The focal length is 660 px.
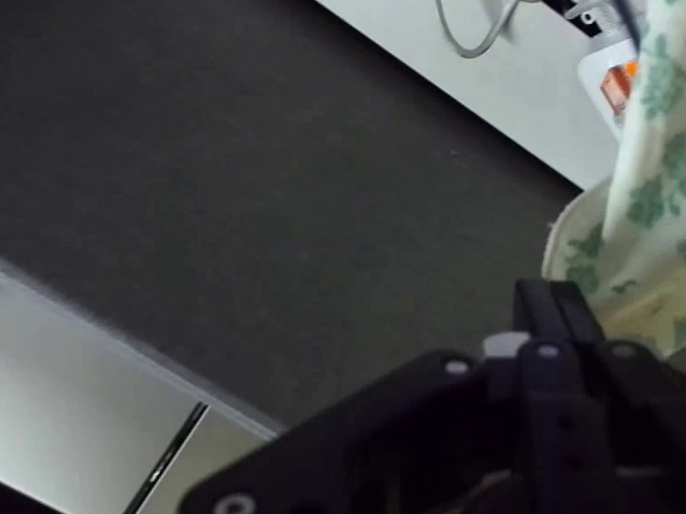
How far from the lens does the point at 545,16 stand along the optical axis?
0.596 metres

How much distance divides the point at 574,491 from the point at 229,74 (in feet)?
2.095

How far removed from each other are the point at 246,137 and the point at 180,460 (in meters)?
0.412

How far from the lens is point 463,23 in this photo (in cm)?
64.3

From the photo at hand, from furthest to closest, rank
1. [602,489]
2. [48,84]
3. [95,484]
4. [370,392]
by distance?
[95,484] > [48,84] > [370,392] > [602,489]

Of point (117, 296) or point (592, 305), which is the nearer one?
point (592, 305)

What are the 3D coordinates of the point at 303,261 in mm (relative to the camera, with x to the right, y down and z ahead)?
(-34, 4, 607)

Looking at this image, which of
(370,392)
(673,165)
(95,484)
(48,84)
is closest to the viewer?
(370,392)

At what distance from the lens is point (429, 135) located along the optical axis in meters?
0.712

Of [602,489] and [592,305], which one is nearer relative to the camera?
[602,489]

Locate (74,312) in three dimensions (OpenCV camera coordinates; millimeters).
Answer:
(-203, 42, 539)

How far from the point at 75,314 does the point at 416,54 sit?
417mm

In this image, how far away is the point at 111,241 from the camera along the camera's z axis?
1.853 ft

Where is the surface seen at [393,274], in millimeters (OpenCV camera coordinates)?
(49, 17, 630)

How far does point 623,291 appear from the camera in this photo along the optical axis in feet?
0.563

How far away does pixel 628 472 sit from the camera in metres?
0.094

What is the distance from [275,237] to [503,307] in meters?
0.236

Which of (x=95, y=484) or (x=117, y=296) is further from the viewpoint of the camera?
(x=95, y=484)

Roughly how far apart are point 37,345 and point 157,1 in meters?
0.426

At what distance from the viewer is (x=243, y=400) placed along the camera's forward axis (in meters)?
0.543

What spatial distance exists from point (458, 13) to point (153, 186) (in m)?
0.330

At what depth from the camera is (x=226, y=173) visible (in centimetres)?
62.1

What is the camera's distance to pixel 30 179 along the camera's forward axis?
565mm
